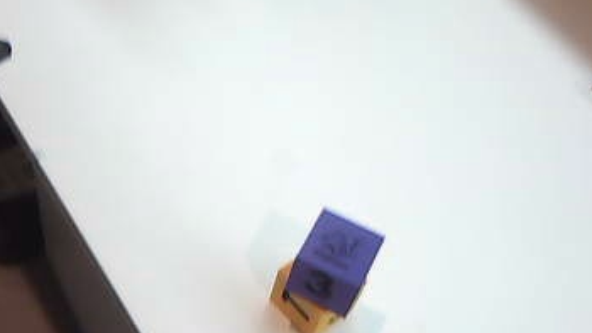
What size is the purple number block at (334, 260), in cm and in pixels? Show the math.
Physical size: about 6.3 cm
Edge pixels: (314, 303), (352, 224)
Apparent size = sqrt((352 - 314)^2 + (303 - 224)^2) = 88 px
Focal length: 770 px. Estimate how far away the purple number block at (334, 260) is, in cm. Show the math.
Depth = focal length * physical size / apparent size = 770 * 6.3 / 88 = 55.1 cm
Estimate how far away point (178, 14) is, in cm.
78.7
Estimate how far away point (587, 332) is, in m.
0.660
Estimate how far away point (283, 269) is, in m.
0.616
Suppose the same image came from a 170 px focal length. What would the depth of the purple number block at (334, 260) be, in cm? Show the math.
Depth = focal length * physical size / apparent size = 170 * 6.3 / 88 = 12.2 cm
